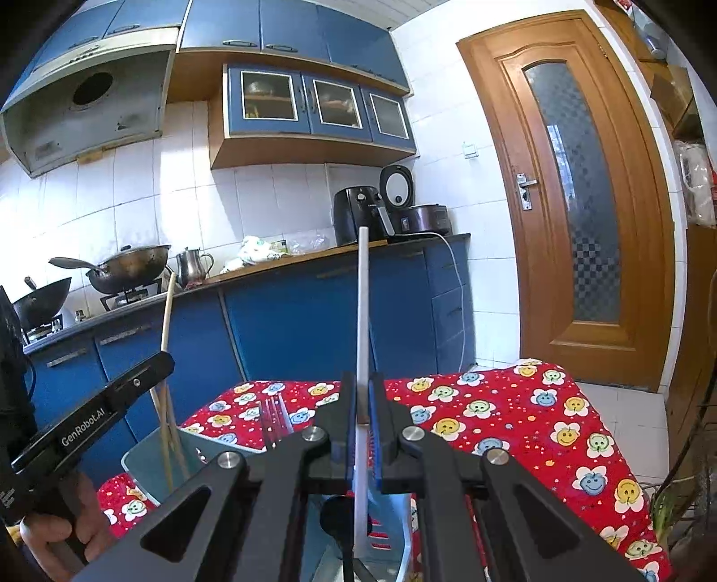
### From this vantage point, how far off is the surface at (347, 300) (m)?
Roughly 0.904 m

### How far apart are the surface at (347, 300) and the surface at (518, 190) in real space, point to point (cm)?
Roughly 96.9 cm

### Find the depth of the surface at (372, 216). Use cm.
Roughly 117.1 cm

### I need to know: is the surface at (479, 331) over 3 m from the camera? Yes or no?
No

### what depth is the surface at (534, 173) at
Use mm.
Roughly 960 mm

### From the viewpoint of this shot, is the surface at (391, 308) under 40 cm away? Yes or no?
No

